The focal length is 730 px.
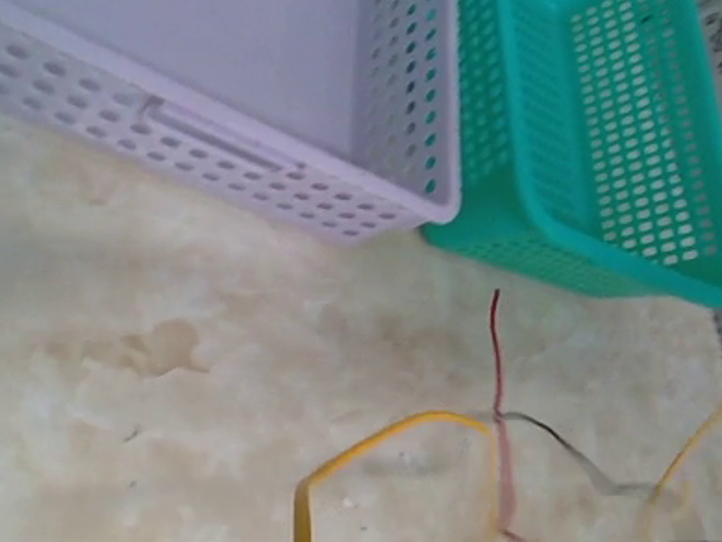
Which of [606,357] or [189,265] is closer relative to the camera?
[189,265]

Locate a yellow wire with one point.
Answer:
[393,424]

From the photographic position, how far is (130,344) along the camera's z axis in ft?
1.072

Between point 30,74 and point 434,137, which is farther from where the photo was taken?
point 434,137

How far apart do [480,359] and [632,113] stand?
0.272 meters

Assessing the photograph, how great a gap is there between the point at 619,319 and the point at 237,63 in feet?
1.245

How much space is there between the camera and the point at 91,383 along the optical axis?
0.309 metres

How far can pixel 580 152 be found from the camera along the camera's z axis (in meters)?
0.642

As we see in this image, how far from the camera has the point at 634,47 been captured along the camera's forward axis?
0.643 metres

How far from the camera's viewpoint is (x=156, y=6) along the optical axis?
39.4 centimetres

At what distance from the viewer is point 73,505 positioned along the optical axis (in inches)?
11.28

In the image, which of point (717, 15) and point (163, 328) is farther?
point (717, 15)

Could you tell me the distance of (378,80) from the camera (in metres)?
0.462

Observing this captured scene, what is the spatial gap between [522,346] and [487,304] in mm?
42

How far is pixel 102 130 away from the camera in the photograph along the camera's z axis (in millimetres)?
322

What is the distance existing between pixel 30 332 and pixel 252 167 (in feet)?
0.411

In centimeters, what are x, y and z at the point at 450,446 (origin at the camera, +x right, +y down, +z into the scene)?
(5.4, 10.7, 44.4)

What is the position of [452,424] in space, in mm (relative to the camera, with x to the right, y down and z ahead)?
(56, 95, 452)
